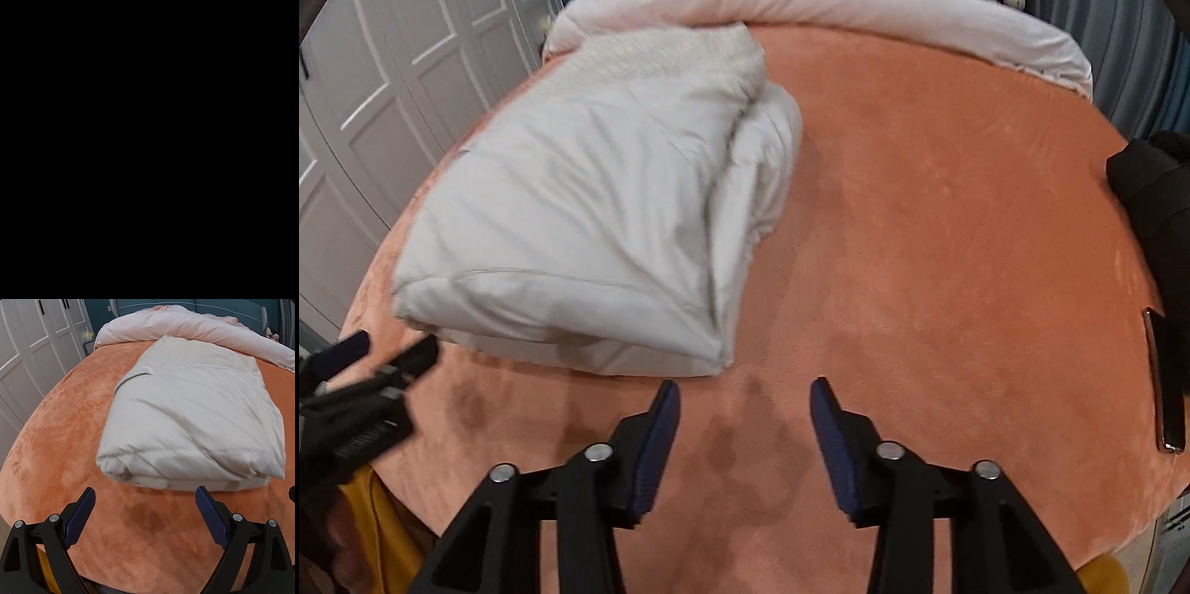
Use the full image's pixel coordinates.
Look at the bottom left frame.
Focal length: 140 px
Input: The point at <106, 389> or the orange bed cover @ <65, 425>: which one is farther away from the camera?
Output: point at <106, 389>
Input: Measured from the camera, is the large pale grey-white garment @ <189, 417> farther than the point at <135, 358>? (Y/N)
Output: N
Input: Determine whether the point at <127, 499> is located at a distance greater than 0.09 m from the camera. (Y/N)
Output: Y
